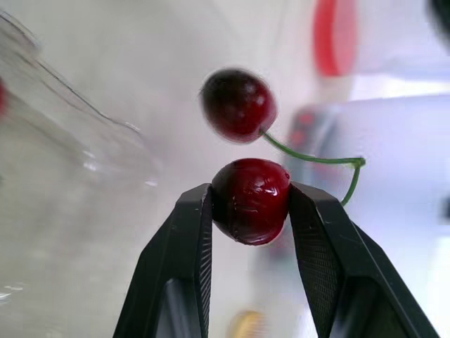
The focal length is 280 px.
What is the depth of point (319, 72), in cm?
54.0
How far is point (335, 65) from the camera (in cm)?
53.8
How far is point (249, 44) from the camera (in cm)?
35.7
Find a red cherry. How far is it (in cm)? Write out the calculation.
Pixel: (250, 186)
Opposite edges: (247, 244), (252, 158)
Apparent size = √((252 − 247)² + (244 − 158)²) = 86 px
True size ≈ 3.0 cm
Depth = focal length × true size / apparent size = 280 × 3.0 / 86 = 9.8 cm
